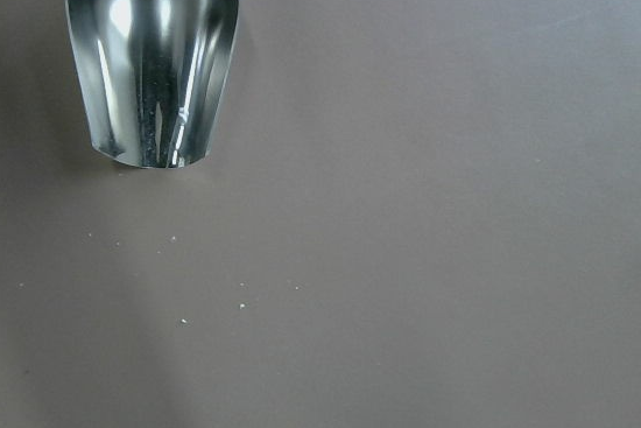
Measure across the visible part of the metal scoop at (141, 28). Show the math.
Actual size ~ 9.4 cm
Endpoints: (70, 28), (234, 28)
Size in the image = 234 - 70 = 164 px
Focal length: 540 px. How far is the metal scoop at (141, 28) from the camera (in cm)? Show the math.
Distance from the camera = focal length * actual size / size in the image = 540 * 9.4 / 164 = 31.0 cm
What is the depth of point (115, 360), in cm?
35.7
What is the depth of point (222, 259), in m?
0.357
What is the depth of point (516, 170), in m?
0.369
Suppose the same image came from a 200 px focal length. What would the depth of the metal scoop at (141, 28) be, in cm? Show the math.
Distance from the camera = focal length * actual size / size in the image = 200 * 9.4 / 164 = 11.5 cm
